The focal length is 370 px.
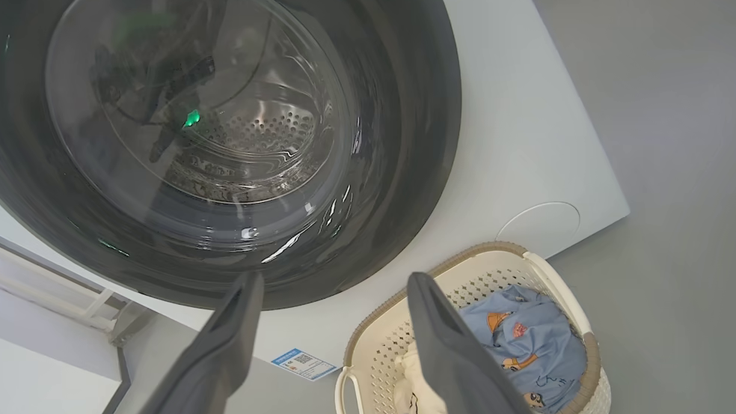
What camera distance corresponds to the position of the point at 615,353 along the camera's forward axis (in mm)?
445

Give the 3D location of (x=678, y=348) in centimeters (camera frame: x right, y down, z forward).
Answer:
(33.7, 15.4, 41.2)

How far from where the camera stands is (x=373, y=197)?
1.330ft

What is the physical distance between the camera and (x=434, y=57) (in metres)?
0.313

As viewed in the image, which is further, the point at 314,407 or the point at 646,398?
the point at 314,407

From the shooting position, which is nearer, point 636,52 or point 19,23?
point 19,23

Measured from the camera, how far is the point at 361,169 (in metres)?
0.402

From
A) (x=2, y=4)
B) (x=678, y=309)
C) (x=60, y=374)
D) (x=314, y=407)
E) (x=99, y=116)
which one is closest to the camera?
(x=2, y=4)

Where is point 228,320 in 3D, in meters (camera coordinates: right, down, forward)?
(-0.034, 0.027, 0.083)

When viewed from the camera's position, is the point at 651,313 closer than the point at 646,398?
No

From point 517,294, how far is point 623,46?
54.1 centimetres

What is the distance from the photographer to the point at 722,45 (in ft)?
2.010

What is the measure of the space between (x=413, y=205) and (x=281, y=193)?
0.554 feet

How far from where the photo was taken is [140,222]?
0.423 meters

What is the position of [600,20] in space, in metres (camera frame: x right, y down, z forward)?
(0.466, -0.373, 0.832)

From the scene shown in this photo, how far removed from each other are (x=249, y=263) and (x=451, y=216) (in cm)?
26.2

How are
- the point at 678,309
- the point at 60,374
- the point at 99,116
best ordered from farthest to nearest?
the point at 60,374 → the point at 678,309 → the point at 99,116

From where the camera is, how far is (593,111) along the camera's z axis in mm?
695

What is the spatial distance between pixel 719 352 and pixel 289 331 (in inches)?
20.82

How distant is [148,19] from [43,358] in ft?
5.012

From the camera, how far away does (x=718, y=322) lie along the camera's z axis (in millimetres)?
406

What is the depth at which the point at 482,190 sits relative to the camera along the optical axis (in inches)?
17.94

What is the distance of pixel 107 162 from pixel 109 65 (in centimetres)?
11.0
